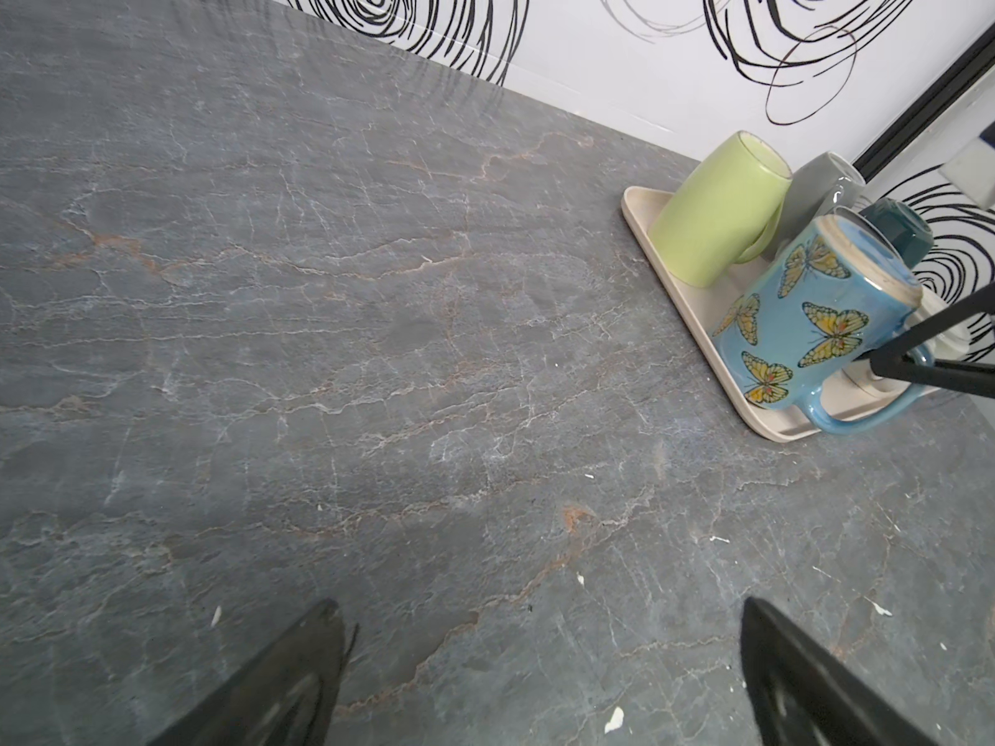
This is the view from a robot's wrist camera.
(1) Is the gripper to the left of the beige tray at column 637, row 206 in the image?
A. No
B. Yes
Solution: B
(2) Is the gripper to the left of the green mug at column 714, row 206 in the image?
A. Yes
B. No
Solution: A
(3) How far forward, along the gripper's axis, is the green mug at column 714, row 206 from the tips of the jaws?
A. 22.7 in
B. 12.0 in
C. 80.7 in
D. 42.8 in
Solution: B
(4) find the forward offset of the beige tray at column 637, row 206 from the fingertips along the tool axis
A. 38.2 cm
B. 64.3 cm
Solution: A
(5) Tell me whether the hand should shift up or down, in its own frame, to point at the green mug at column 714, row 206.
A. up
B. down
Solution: A
